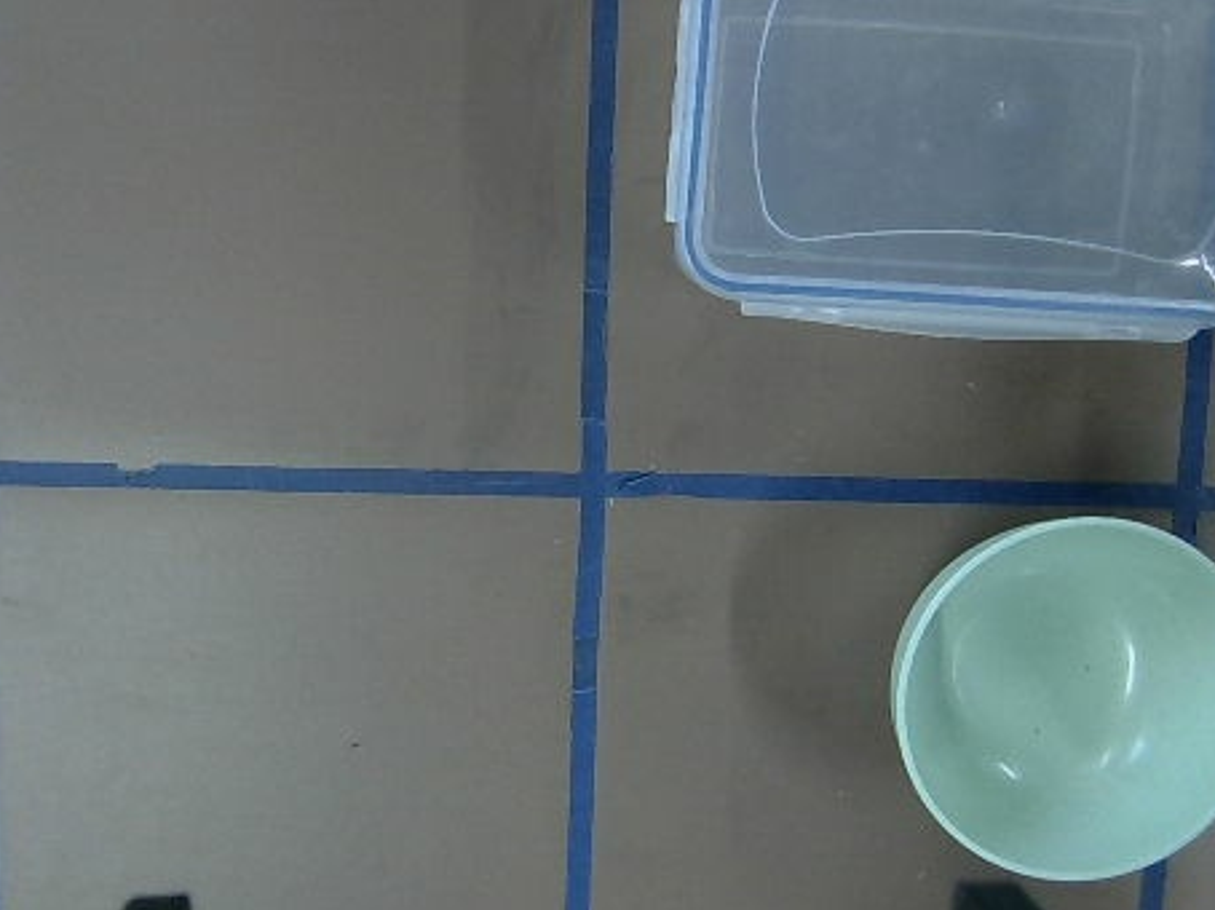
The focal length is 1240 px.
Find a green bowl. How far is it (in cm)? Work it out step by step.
Location: (1077, 670)
Edge pixels: (1079, 517), (1079, 879)
Apparent span = 879 - 517 = 362 px
Actual span ≈ 13.5 cm
Distance = focal length · actual span / apparent span = 1240 · 13.5 / 362 = 46.2 cm
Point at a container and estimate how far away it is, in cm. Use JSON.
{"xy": [964, 119], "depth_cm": 41.8}
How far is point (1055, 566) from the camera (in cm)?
48.1
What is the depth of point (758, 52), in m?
0.409
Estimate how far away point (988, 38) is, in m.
0.416
